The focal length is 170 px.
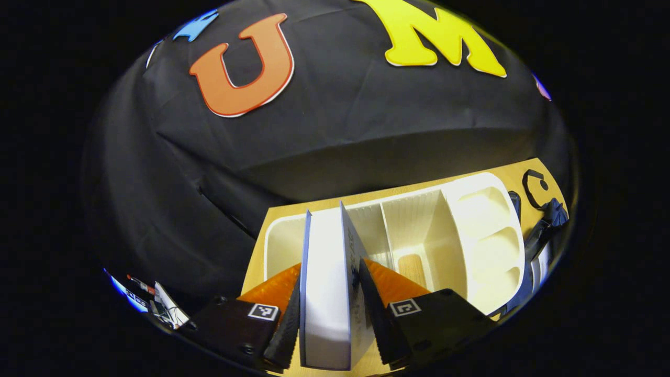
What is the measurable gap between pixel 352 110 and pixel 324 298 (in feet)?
1.087

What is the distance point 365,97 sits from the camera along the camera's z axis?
0.268m

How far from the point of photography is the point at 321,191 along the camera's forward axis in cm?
44.9

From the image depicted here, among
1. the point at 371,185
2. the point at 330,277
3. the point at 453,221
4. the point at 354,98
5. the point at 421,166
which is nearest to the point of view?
the point at 330,277

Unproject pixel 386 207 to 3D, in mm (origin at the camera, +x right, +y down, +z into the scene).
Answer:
(64, 22, 193)

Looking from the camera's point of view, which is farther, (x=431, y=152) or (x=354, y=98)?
(x=431, y=152)

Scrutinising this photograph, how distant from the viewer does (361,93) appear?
0.264 metres

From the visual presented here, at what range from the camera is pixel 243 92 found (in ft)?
0.857

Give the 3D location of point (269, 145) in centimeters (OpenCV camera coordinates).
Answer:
(-15.1, -12.1, 35.4)

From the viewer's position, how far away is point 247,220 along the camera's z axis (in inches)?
24.44

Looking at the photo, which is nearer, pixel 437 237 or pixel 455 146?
pixel 437 237

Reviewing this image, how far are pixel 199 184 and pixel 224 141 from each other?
0.263 meters

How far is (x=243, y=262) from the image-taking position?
2.086 ft

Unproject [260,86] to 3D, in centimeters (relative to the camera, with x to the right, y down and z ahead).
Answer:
(-15.4, -24.9, 25.5)

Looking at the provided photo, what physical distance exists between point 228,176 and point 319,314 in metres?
0.529

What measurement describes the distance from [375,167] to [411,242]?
8.10 inches

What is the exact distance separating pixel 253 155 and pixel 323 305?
1.308 ft

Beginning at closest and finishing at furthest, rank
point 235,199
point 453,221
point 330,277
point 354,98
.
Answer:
point 330,277, point 453,221, point 354,98, point 235,199

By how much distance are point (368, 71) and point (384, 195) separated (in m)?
0.329

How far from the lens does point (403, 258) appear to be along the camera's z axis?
0.283m

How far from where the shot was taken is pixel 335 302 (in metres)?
0.082

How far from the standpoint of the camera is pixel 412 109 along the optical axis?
0.268 m
